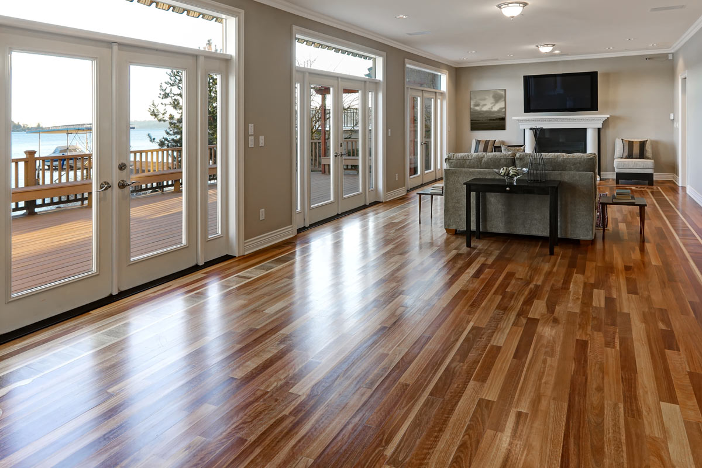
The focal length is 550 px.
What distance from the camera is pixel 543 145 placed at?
1192 cm

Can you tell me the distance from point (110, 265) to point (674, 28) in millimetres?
8287

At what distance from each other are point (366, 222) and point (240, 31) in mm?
2874

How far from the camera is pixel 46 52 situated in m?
3.34

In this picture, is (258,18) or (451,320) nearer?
(451,320)

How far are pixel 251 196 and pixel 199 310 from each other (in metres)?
1.95

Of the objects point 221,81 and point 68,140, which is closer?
point 68,140

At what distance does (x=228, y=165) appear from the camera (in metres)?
5.18

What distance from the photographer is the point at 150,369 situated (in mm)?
2770

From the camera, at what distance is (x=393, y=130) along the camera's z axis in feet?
29.3

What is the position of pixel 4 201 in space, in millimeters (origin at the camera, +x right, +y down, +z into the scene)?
(-1992, -187, 3193)

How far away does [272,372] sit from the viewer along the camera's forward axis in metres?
2.74

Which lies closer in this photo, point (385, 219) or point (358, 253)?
point (358, 253)

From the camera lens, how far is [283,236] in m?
6.04

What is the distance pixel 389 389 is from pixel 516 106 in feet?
35.7

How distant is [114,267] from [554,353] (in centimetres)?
299

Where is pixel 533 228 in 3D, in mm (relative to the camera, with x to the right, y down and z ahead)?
(1880, -57, 5723)

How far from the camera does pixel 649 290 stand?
405 cm

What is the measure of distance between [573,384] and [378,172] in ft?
20.6

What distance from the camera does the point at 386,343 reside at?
3119 mm

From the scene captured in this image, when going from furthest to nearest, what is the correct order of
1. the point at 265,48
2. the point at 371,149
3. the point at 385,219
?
the point at 371,149 → the point at 385,219 → the point at 265,48

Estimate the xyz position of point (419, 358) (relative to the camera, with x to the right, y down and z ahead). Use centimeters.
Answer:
(36, 65, 291)

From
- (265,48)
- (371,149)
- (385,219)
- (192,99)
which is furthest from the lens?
(371,149)
